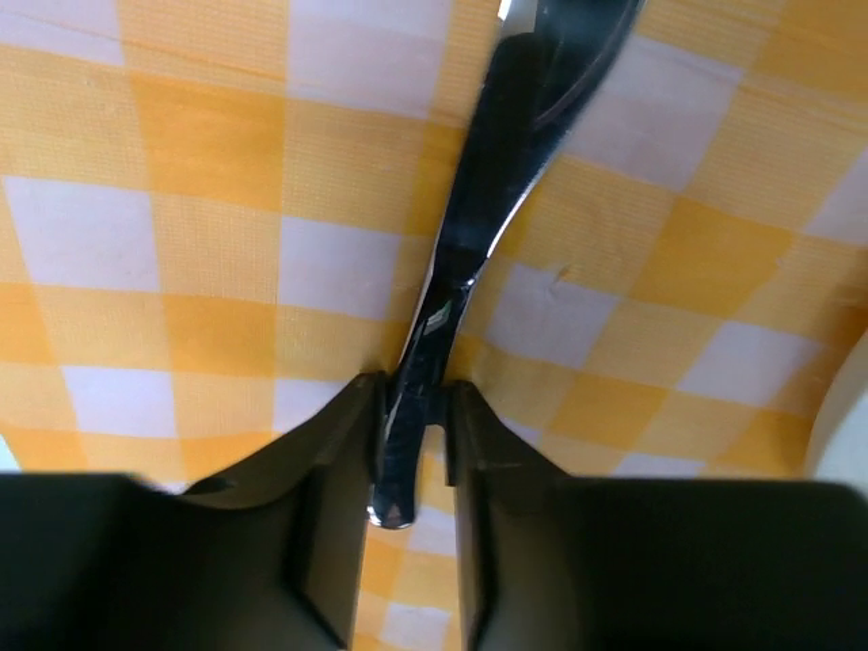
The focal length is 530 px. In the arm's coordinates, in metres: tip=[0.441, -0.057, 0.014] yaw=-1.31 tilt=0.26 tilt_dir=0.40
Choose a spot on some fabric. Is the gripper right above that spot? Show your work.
Fabric: pixel (227, 170)
Where the gripper would land: (412, 389)
Gap right in the image ~ -0.034 m
Gap up in the image ~ 0.066 m
Image right, in the arm's axes = (cos(yaw), sin(yaw)) = (cos(-1.31), sin(-1.31)) = (0.258, -0.966)
Image up, in the arm's axes = (-sin(yaw), cos(yaw)) = (0.966, 0.258)
Move = gap right * image right + gap up * image up = -0.034 * (0.258, -0.966) + 0.066 * (0.966, 0.258) = (0.055, 0.050) m
Goal = tip + move = (0.441, -0.057) + (0.055, 0.050) = (0.496, -0.007) m
Distance to move = sqrt(0.055**2 + 0.050**2) = 0.074 m
Lined up (within 0.02 m)? 0.074 >= 0.02, so no
